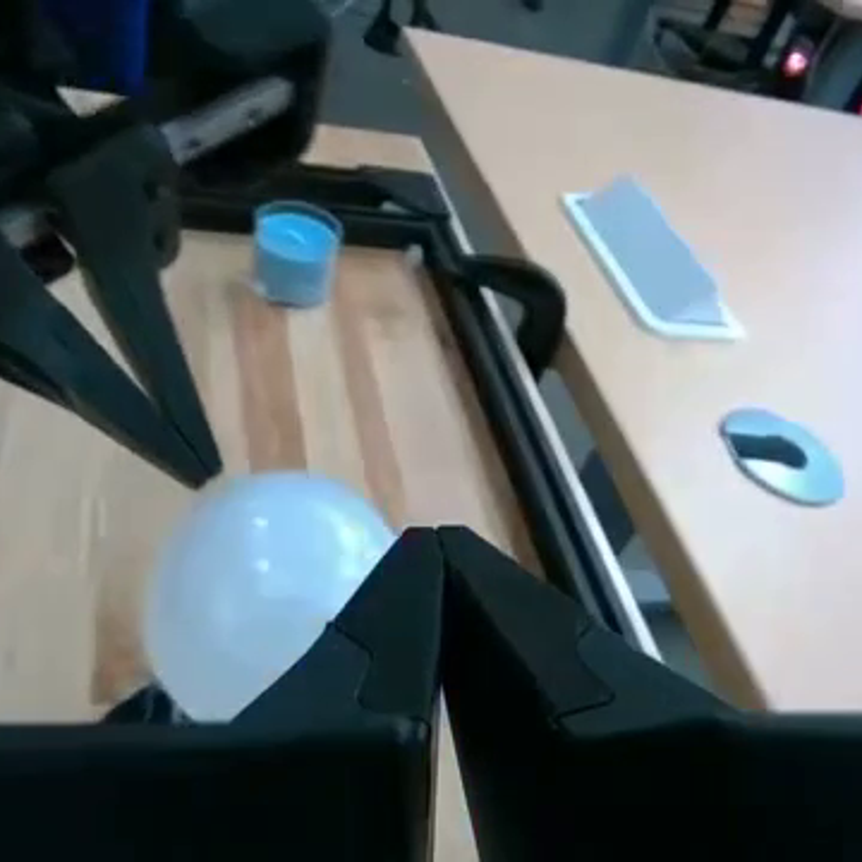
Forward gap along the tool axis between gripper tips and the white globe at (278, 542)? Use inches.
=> The white globe at (278, 542): 1.5 in.
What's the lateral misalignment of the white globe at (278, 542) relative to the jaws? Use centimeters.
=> Estimate: 3.0 cm left.
